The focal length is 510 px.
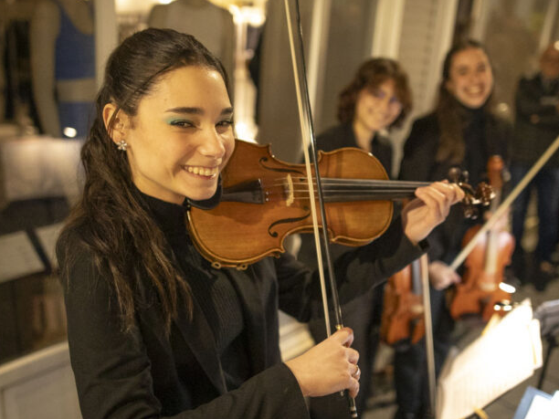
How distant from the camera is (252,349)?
1.21m

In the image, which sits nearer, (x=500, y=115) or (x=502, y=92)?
(x=500, y=115)

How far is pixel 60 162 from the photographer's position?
2.09 metres

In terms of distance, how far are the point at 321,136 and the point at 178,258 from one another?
993 mm

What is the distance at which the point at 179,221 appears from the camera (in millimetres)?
1102

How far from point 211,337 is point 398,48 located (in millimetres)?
2851

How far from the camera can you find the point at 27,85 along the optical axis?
6.47ft

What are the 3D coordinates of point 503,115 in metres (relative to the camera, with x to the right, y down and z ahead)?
(1.20, -0.50, 2.70)

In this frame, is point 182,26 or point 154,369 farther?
point 182,26

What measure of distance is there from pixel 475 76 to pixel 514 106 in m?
2.37

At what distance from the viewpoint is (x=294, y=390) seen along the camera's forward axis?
90 centimetres

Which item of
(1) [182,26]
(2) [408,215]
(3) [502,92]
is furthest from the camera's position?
(3) [502,92]

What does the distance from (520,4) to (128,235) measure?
5.47 m

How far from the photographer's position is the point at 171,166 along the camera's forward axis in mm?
978

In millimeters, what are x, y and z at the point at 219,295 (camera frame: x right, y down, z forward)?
(-133, 193, 1135)

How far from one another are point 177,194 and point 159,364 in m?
0.35

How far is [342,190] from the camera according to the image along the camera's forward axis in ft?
4.42

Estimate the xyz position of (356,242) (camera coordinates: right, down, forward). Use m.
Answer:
(0.21, 0.09, 1.38)

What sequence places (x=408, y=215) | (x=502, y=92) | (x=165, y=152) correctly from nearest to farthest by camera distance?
(x=165, y=152)
(x=408, y=215)
(x=502, y=92)

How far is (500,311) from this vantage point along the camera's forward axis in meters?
1.58

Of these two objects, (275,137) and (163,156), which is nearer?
(163,156)

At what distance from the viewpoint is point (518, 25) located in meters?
5.38

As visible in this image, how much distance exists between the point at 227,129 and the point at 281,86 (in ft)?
5.67
